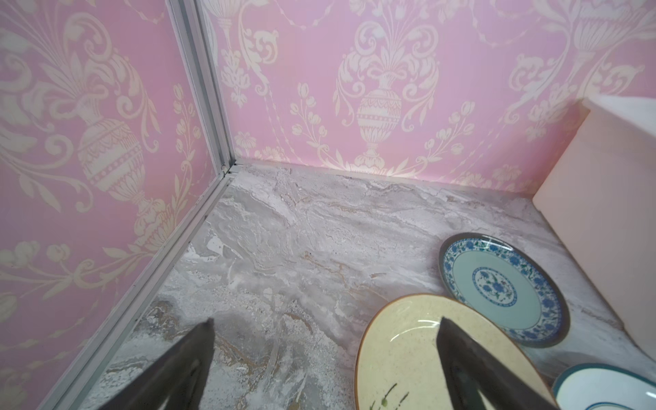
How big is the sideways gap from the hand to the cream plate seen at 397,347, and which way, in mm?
80 mm to the right.
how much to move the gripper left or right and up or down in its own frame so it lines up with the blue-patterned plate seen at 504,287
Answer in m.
0.246 m to the right, 0.150 m down.
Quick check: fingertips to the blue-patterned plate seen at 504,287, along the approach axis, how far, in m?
0.165 m.
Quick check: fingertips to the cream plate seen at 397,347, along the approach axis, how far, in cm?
9.3 cm.
